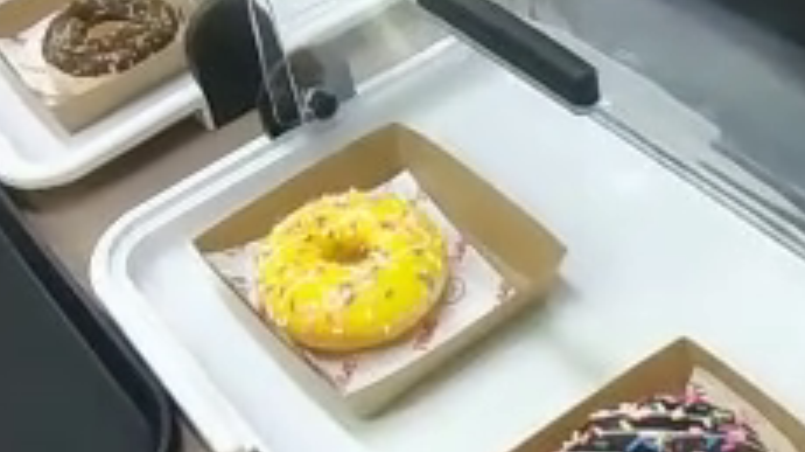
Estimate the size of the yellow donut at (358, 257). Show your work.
Real size ≈ 8.7 cm
Edges: (260, 273), (446, 273)
Apparent size = 446 - 260 = 186 px
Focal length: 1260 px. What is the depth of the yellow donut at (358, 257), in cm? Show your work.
Distance = focal length × real size / apparent size = 1260 × 8.7 / 186 = 58.9 cm
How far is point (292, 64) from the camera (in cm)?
66.4
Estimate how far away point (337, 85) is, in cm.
67.9
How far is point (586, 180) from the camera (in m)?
0.662
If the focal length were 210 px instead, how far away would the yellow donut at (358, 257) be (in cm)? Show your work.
Distance = focal length × real size / apparent size = 210 × 8.7 / 186 = 9.8 cm
